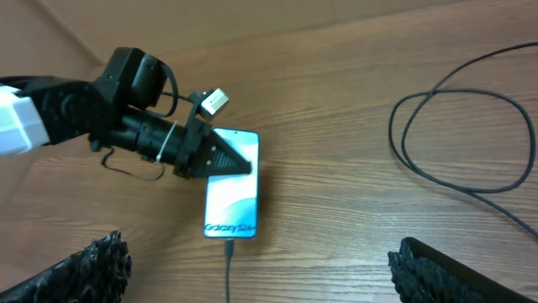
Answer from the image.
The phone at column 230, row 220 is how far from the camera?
The distance between the lens and the phone is 0.378 metres.
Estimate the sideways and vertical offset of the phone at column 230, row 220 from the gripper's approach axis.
The in-plane displacement from the gripper axis to the phone at column 230, row 220 amounts to 0.051 metres left and 0.174 metres down.
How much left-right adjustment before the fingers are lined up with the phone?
The TCP must translate sideways to align with the phone, by 0.051 metres left.
